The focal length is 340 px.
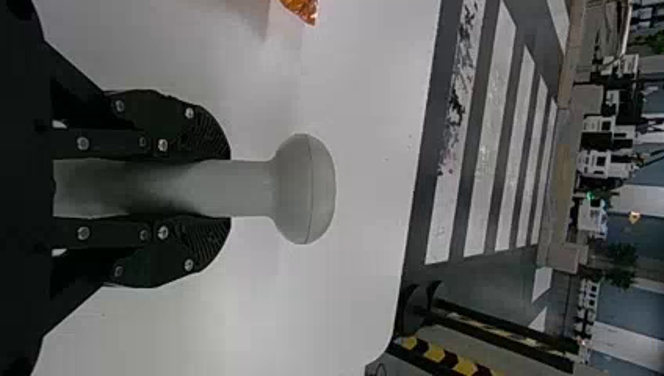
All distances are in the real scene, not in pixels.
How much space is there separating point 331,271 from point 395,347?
117.4 cm

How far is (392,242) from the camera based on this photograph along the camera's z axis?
48.2 centimetres

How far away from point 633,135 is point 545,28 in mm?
5538

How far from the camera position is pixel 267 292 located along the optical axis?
1.054 feet

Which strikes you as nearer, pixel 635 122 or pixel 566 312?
pixel 635 122

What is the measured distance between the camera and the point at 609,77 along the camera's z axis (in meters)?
6.46

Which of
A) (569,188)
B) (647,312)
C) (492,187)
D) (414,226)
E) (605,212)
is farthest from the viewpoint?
(647,312)

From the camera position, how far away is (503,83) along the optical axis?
322.6 cm

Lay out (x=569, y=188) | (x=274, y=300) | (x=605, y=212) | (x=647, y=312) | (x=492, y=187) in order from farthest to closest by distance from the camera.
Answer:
(x=647, y=312) > (x=605, y=212) > (x=569, y=188) > (x=492, y=187) > (x=274, y=300)

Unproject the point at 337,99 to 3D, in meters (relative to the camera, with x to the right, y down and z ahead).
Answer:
(0.000, -0.093, 0.365)

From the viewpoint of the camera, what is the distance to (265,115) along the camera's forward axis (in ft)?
0.97

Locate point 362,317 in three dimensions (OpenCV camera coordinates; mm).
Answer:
(33, 172, 447)

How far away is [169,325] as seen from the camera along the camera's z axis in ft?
0.83

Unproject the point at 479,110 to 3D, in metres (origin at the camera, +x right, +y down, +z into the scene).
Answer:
(1.186, -0.634, 2.821)

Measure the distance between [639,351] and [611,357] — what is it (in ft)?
2.57

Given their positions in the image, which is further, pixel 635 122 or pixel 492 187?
pixel 635 122

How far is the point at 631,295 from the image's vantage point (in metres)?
10.90

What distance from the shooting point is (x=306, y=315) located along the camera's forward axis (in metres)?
0.37

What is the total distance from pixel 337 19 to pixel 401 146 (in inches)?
7.54

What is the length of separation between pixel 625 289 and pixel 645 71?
7150 millimetres

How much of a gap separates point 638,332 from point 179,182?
14919 mm

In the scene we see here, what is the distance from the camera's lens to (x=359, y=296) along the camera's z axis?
43.7cm
